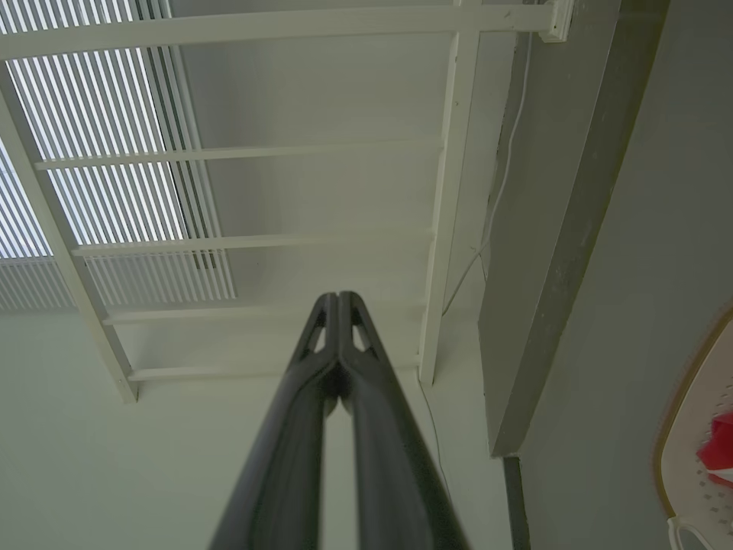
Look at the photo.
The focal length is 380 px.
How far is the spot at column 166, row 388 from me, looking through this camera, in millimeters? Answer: 1055
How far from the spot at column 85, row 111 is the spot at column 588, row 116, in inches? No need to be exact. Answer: 36
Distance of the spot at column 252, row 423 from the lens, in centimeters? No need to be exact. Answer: 104
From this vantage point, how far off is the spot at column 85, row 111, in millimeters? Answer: 692
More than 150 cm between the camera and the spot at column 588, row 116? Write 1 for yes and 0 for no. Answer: 0
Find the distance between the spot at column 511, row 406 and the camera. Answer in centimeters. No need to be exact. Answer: 95
